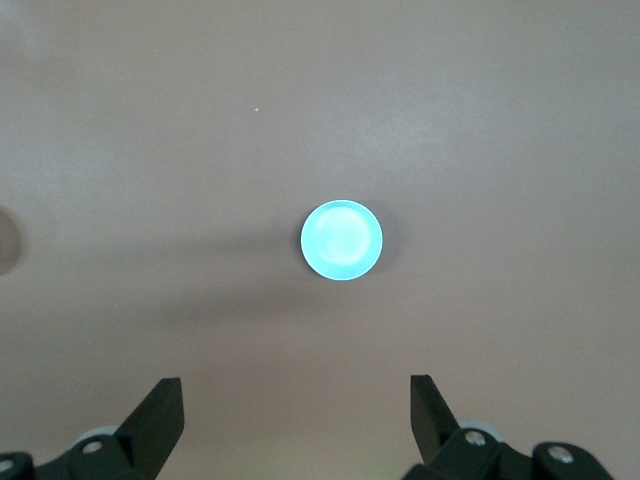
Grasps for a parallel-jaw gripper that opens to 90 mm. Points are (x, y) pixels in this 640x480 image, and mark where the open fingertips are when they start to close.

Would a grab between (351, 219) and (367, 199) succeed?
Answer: Yes

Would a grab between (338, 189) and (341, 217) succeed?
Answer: Yes

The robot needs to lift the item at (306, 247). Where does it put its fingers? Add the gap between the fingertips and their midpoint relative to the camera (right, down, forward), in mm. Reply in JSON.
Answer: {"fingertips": [[347, 253], [353, 284]], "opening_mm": 51, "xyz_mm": [44, 44, 614]}

